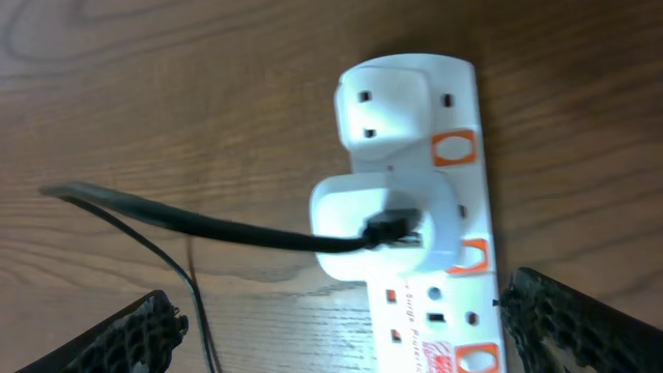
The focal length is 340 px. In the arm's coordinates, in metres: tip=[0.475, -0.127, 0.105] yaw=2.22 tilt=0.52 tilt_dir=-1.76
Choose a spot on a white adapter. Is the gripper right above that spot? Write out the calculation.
White adapter: at (406, 93)
Where the gripper would land: (376, 256)
Error right in the picture ≈ 0.009 m
Error up in the picture ≈ 0.078 m
Picture right, in the arm's axes = (cos(yaw), sin(yaw)) = (cos(2.22), sin(2.22)) = (-0.605, 0.797)
Picture up, in the arm's axes = (-sin(yaw), cos(yaw)) = (-0.797, -0.605)
Move = error right · picture right + error up · picture up = 0.009 · (-0.605, 0.797) + 0.078 · (-0.797, -0.605) = (-0.068, -0.040) m
Goal = tip + move = (0.475, -0.127) + (-0.068, -0.040) = (0.407, -0.167) m
Distance to move = √((-0.068)² + (-0.040)²) = 0.079 m
Lined up (within 0.02 m)? 0.079 ≥ 0.02, so no
